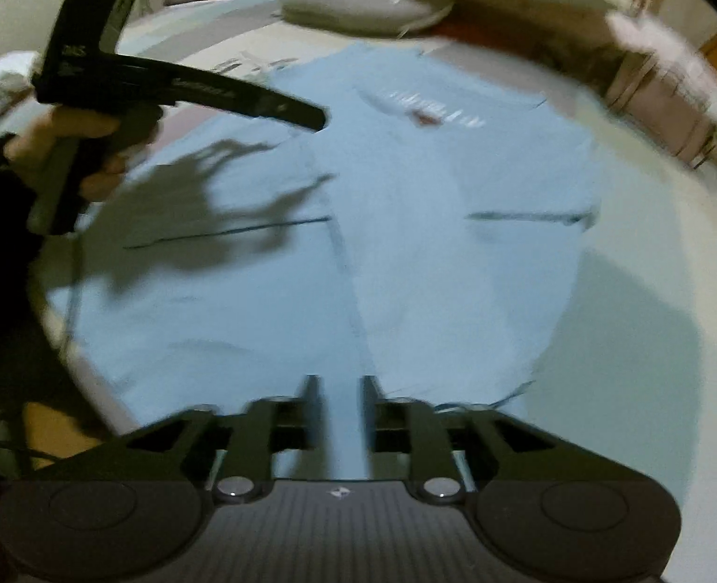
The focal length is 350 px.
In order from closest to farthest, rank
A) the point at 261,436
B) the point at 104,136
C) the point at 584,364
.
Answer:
the point at 261,436
the point at 104,136
the point at 584,364

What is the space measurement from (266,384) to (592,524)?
0.545ft

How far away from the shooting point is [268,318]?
0.658 ft

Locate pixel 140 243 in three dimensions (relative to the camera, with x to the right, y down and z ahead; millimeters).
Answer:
(-162, -37, 223)

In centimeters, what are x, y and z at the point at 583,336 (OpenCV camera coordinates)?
(16.5, 3.1, 21.7)

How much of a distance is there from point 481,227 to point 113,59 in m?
0.275

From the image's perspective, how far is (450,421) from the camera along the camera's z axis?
86 millimetres

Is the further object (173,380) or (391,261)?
(391,261)

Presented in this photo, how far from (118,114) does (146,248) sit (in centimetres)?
10.4

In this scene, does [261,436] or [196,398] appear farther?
[196,398]

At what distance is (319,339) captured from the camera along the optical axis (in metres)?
0.196

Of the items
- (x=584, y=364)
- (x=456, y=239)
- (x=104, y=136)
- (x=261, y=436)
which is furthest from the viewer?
(x=456, y=239)

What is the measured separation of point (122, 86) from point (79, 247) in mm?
150

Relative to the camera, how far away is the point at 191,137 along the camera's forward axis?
30.9 centimetres

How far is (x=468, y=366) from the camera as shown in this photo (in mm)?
194

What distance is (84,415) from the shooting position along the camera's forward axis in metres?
0.152

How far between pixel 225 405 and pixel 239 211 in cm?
14.6

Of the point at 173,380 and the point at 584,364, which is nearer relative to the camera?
the point at 173,380

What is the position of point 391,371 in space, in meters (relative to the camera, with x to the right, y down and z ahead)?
(0.018, 0.044, 0.189)

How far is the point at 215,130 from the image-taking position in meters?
0.317

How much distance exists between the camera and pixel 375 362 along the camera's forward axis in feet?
0.627

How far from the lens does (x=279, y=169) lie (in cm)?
28.1
